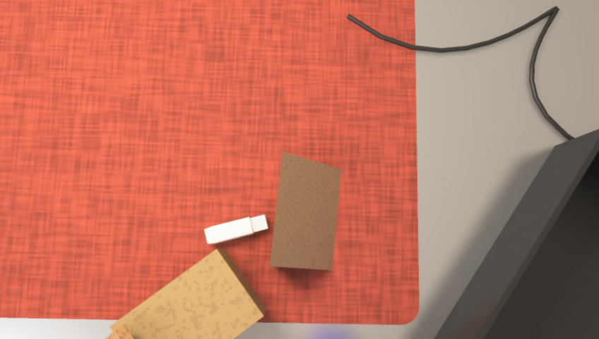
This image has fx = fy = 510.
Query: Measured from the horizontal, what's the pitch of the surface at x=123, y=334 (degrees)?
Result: Roughly 43°.
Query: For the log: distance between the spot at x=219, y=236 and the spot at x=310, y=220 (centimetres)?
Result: Roughly 8.4 cm.
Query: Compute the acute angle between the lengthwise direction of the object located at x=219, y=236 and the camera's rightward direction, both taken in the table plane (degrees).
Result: Roughly 14°.
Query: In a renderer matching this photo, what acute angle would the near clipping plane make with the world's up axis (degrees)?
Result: Roughly 81°.
